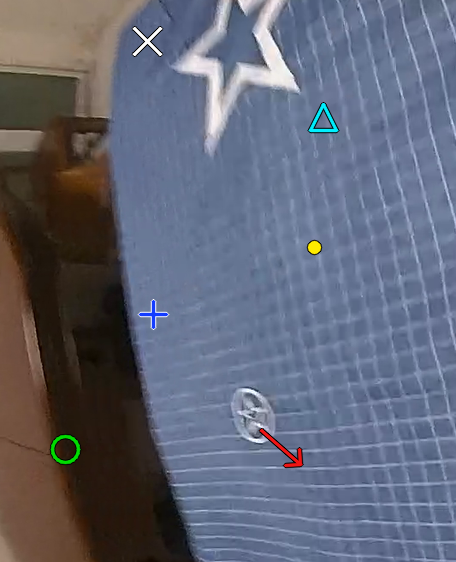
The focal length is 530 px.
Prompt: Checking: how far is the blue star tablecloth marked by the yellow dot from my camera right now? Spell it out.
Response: thirty centimetres

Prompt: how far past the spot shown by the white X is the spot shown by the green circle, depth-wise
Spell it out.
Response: thirty-two centimetres

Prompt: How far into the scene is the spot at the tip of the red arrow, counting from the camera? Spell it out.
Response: thirty-three centimetres

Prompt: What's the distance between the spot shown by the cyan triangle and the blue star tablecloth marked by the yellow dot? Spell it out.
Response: eight centimetres

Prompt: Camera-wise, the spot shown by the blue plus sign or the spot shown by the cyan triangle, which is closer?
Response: the spot shown by the cyan triangle

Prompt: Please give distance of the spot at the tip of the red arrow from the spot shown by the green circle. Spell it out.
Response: fifty-four centimetres

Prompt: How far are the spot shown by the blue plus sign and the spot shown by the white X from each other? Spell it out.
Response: twenty-four centimetres

